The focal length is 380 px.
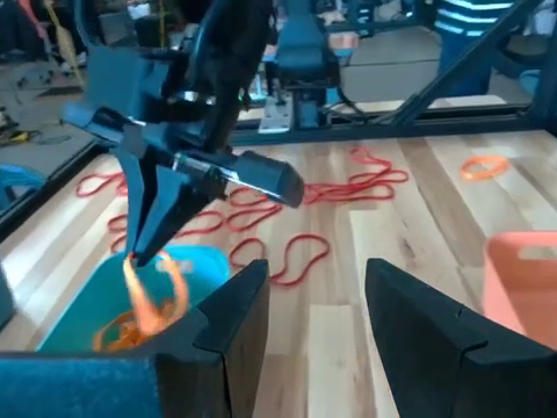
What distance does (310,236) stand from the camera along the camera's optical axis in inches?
15.71

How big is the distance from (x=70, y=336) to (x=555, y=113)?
66.8 centimetres

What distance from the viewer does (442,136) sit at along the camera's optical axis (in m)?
0.578

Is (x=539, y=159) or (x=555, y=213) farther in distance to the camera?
(x=539, y=159)

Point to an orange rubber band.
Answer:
[152,294]

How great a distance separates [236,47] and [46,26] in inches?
204.88

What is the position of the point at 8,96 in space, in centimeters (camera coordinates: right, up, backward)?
(-292.2, 121.4, -412.0)

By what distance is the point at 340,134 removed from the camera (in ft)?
1.955

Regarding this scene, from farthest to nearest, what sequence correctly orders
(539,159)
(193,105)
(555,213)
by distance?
(539,159)
(555,213)
(193,105)

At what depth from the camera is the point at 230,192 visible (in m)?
0.492

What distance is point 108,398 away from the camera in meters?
0.036

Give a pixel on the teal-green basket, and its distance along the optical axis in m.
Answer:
(105, 304), 0.290 m

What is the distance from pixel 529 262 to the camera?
284 mm

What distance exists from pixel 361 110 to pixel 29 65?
4.931 meters

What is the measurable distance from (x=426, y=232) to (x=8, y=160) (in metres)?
3.453

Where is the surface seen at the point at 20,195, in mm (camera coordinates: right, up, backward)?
(-369, 19, -543)

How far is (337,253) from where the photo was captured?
1.216 feet

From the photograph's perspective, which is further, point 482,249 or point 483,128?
point 483,128

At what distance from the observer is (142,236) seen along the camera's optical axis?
0.840 feet
